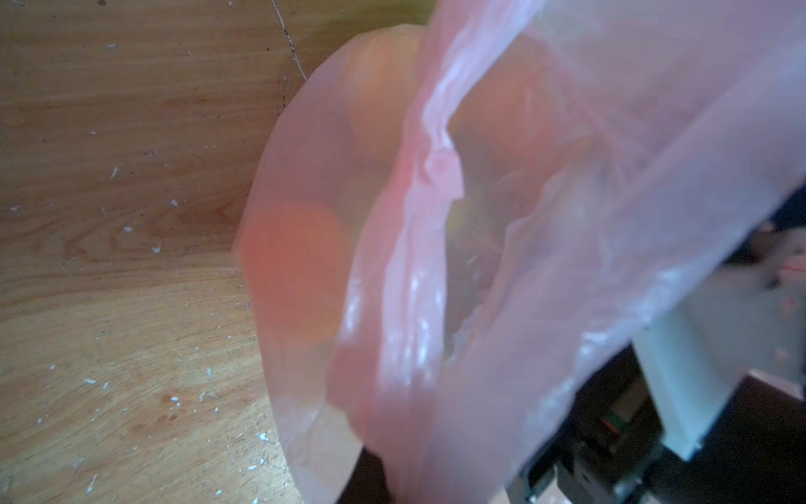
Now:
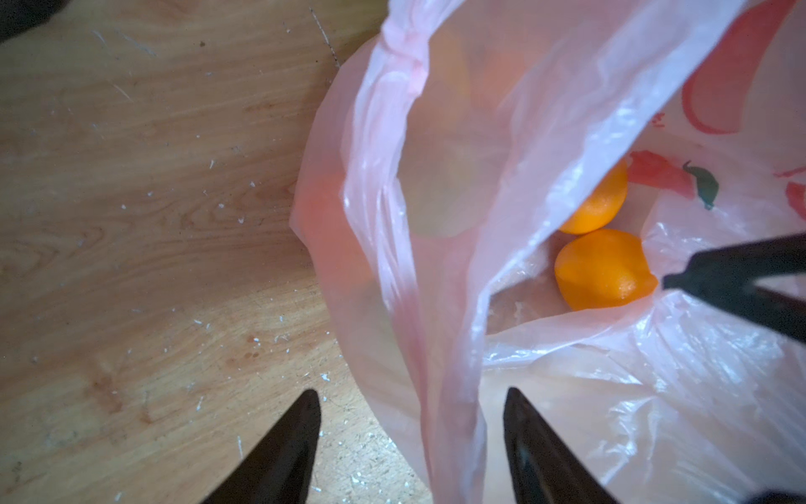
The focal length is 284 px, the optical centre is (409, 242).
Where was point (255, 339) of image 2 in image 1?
[172, 398]
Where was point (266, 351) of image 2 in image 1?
[187, 412]
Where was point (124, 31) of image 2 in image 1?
out of view
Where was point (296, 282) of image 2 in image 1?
[230, 326]
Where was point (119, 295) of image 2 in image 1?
out of view
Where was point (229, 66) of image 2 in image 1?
[143, 39]
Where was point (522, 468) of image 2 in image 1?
on the gripper
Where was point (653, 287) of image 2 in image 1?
hidden
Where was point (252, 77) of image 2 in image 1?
[177, 59]
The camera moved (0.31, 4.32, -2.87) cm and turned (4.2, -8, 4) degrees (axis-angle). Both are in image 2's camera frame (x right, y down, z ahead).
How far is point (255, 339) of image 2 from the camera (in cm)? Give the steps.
Same point in image 1: (172, 398)
Lens distortion: small, but non-square pixels can throw off triangulation
Estimated depth ~ 21.2 cm
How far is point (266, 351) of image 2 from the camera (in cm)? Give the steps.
Same point in image 1: (187, 412)
Lens distortion: small, but non-square pixels can throw off triangulation
Estimated depth ~ 21.2 cm
